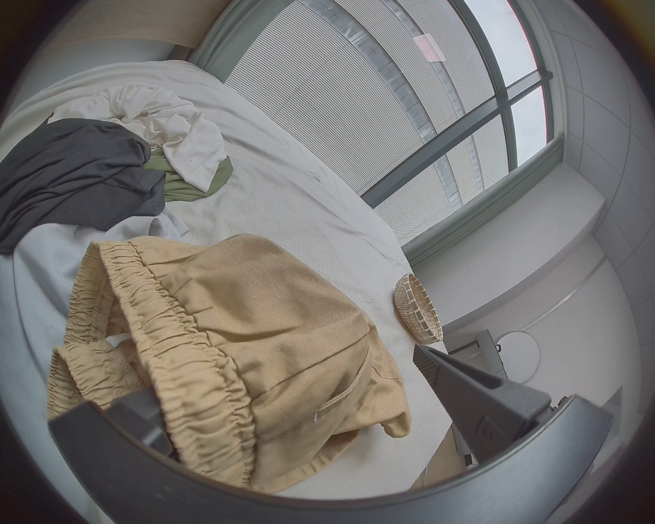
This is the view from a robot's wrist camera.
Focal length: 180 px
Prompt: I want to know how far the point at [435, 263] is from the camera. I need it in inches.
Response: around 73.6 in

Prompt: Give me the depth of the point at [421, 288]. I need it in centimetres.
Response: around 68.7 cm

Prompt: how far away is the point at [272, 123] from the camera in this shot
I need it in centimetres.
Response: around 71.4 cm

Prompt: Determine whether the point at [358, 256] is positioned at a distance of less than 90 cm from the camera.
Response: yes

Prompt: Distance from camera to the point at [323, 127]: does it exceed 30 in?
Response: yes

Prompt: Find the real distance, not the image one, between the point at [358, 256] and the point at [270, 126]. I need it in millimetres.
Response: around 689 mm

